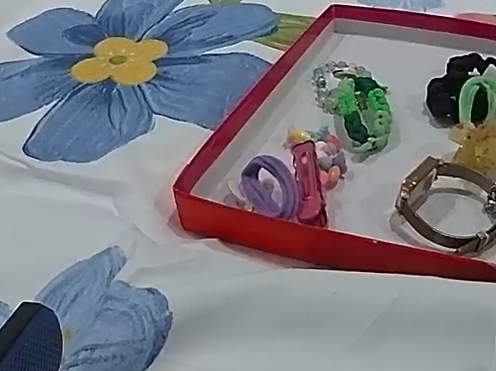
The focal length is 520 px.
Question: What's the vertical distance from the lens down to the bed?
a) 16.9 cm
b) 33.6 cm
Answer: a)

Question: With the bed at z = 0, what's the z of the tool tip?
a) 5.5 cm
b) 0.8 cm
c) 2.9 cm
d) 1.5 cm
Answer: a)

